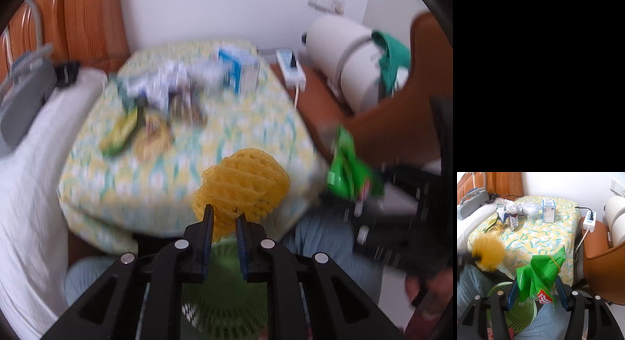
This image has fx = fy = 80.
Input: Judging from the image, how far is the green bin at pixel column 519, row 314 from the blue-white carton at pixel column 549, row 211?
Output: 25 in
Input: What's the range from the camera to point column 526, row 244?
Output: 8 in
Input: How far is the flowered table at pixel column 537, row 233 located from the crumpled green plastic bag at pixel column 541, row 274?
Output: 6 in
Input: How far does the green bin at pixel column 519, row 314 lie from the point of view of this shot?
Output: 18 in
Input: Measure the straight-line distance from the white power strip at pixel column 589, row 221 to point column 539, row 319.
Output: 17 in
